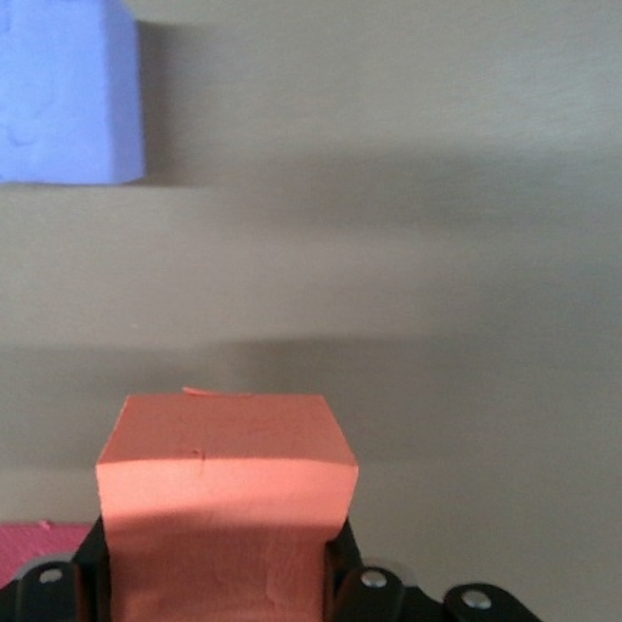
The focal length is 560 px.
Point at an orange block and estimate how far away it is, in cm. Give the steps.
Location: (225, 489)
Edges: (106, 535), (334, 535)
Span in pixels = 334 - 106 = 228 px
Actual span ≈ 5.5 cm
Distance from the camera = focal length * actual span / span in pixels = 560 * 5.5 / 228 = 13.5 cm
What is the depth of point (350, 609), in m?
0.104
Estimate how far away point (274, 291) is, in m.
0.247
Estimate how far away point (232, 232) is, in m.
0.238
